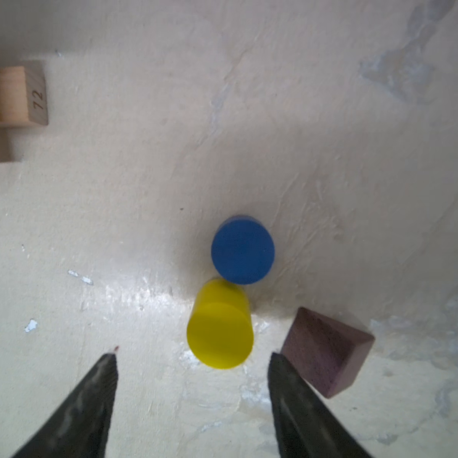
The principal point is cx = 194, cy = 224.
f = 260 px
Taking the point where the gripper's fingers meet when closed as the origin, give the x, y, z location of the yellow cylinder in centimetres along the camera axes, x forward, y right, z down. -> (2.0, 1.2, -0.9)
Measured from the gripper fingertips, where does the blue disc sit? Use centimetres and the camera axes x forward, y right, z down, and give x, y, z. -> (2.8, 2.4, -3.9)
